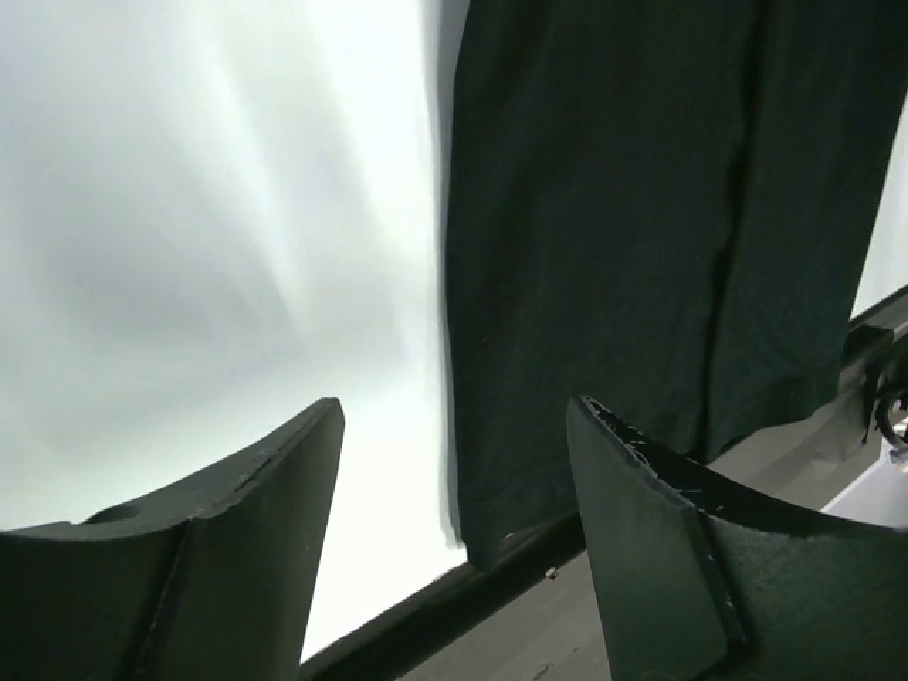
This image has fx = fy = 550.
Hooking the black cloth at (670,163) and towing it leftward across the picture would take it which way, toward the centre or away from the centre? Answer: toward the centre
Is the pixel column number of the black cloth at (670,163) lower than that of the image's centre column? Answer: no
